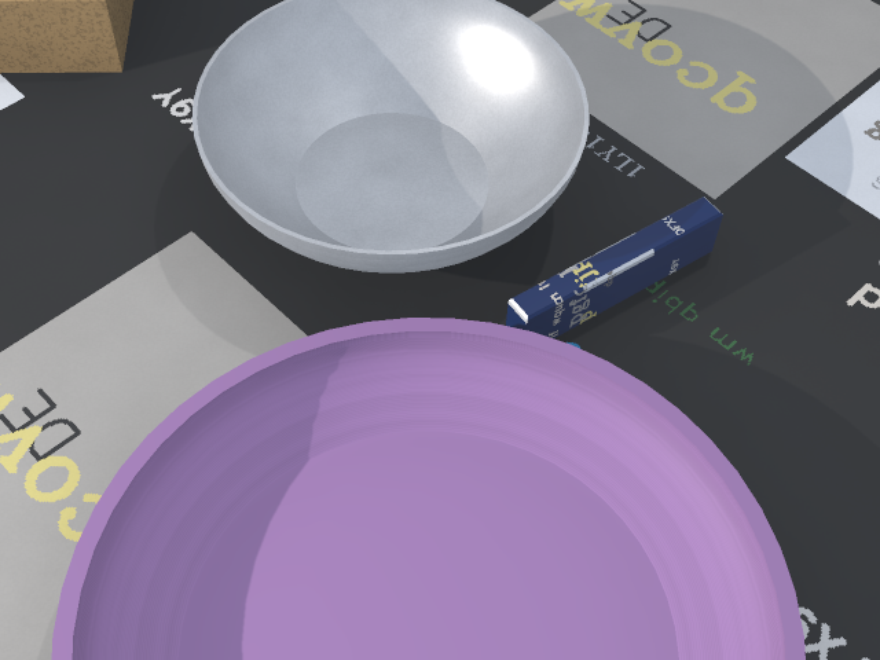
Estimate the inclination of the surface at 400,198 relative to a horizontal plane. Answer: ~0 degrees
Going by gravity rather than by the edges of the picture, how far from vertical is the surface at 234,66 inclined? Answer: ~22 degrees
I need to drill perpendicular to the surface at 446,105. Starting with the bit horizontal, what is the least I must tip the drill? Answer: ~56 degrees
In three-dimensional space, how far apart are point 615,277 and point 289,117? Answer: ~12 cm
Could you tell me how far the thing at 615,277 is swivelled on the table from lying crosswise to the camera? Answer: ~34 degrees
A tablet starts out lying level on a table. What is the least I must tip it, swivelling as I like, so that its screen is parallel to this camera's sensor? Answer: ~37 degrees
